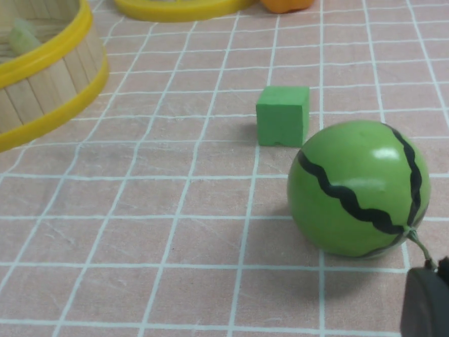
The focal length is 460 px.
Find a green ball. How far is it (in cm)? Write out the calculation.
Pixel: (358, 176)
Opposite edges: (287, 189), (430, 189)
Size in pixels = 430 − 287 = 143 px
Real size ≈ 7.5 cm
Distance from the camera = focal length × real size / size in pixels = 460 × 7.5 / 143 = 24.1 cm
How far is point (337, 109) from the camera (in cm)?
39.0
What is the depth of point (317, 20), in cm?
51.6
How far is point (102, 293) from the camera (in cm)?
27.4
